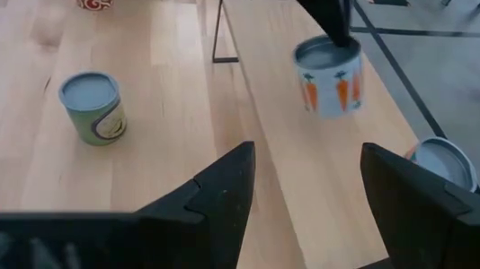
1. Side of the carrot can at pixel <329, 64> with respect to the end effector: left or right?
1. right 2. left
1. right
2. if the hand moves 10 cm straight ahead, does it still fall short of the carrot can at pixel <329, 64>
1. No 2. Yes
2. Yes
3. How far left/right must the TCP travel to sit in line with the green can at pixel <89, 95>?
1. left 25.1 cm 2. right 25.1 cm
1. left 25.1 cm
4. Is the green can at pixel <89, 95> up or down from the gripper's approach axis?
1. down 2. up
1. down
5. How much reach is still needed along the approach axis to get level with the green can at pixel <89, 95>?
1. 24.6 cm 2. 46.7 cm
1. 24.6 cm
